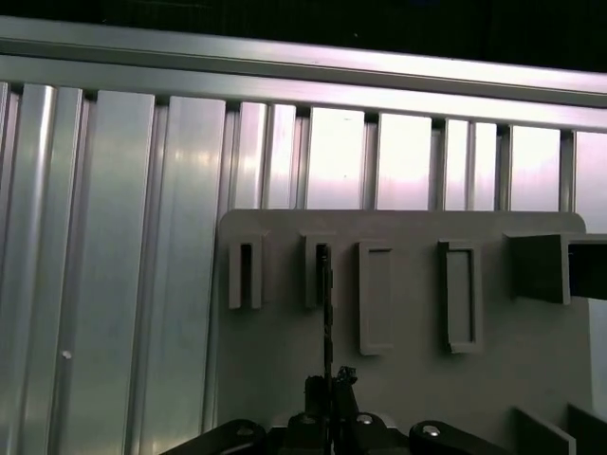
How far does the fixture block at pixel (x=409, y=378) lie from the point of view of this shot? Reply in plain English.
Its depth is about 20.3 centimeters.

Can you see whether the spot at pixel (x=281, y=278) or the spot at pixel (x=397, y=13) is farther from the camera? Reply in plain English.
It would be the spot at pixel (x=397, y=13).

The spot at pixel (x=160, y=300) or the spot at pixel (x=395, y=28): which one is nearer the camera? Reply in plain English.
It's the spot at pixel (x=160, y=300).

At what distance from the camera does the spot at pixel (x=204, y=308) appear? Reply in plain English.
Around 20.3 centimeters.

